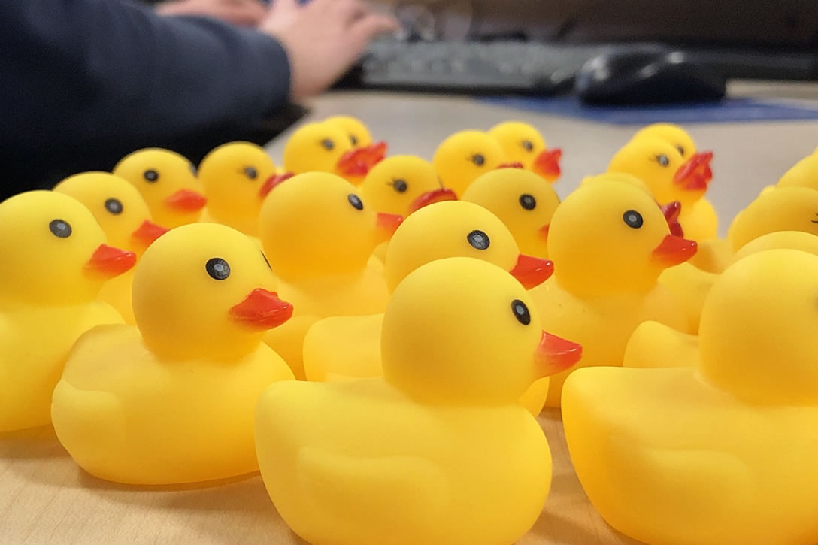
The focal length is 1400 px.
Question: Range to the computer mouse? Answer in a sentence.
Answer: It's roughly 975mm from the lens.

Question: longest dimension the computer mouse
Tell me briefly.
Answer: Around 106mm, longest side.

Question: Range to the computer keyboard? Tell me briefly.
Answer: Roughly 1172mm from the viewpoint.

